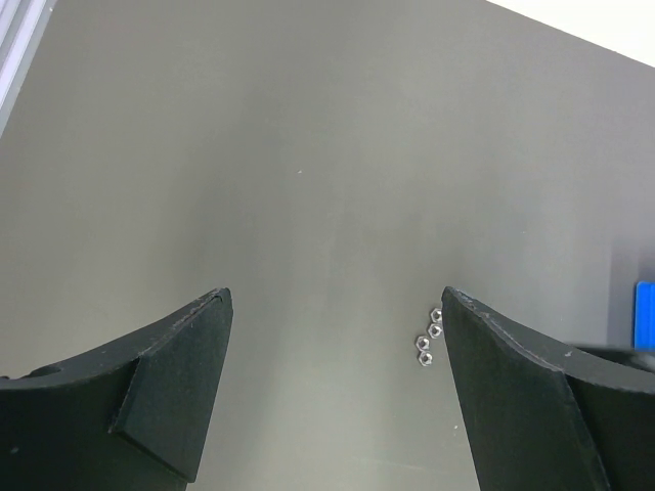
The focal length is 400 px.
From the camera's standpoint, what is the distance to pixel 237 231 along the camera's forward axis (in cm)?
36.2

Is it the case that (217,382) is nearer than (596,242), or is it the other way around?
(217,382)

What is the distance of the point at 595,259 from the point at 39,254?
54.8 centimetres

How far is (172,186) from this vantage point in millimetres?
355

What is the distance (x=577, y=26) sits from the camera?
479mm

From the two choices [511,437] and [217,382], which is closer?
[511,437]

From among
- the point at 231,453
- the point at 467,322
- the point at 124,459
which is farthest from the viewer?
the point at 231,453

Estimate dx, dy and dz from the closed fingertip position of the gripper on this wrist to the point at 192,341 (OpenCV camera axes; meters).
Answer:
(-0.040, 0.007, -0.039)

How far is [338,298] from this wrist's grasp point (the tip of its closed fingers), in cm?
22.5

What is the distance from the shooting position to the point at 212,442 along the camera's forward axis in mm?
329

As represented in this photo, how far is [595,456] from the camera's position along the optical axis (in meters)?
0.062

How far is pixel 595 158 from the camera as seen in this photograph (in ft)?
1.532

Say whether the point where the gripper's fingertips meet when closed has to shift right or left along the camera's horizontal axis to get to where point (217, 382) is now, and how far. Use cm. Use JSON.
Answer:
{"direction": "left", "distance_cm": 3.9}

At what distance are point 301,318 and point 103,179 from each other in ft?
0.692

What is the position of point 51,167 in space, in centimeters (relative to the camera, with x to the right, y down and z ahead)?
(-23.9, -6.7, 33.6)

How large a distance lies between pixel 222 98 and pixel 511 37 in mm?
345

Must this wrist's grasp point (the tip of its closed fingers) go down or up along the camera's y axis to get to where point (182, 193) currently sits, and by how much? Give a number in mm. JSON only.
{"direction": "up", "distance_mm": 66}

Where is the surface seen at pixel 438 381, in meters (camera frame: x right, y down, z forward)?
(0.101, 0.129, 0.381)

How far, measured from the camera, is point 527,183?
1.443 ft

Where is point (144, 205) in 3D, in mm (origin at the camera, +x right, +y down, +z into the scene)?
(-164, -36, 348)

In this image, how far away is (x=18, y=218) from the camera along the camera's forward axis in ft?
1.064

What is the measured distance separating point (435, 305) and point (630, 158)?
32.1 cm

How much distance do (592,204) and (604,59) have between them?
0.194m

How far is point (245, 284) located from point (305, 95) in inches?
7.72

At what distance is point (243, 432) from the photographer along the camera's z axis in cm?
33.6

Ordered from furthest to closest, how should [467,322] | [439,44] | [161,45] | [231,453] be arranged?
1. [439,44]
2. [161,45]
3. [231,453]
4. [467,322]

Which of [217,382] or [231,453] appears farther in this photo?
[231,453]
